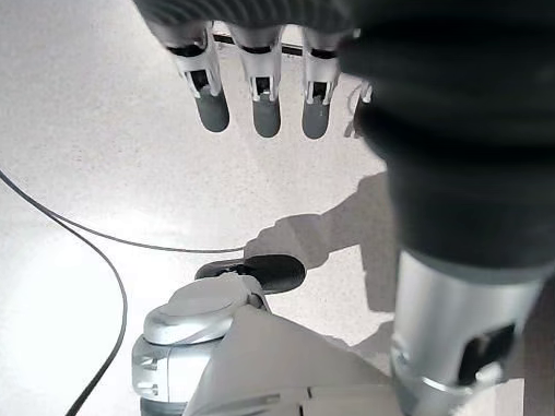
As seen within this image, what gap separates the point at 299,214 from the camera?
0.649 m

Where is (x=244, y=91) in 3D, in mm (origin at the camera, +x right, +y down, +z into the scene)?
(-65, -227, 665)

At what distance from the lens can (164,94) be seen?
642mm

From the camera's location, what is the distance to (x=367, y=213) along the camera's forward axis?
2.181 ft

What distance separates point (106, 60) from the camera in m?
0.641

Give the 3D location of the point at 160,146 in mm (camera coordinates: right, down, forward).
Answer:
(-217, -112, 629)

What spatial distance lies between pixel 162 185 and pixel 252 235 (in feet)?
0.621

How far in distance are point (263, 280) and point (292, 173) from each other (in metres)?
0.215

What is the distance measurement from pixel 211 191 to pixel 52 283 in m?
0.315

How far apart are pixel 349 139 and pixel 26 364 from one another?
2.346 feet

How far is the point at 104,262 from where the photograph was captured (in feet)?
1.973

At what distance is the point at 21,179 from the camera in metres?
0.609

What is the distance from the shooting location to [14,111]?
61.9 cm

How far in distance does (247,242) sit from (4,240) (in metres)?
0.417

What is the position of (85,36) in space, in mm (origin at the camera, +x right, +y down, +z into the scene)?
(-352, -314, 645)

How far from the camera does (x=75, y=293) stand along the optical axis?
0.596 metres

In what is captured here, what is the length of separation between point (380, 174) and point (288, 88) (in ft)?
0.823

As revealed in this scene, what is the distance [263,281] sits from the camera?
1.908ft
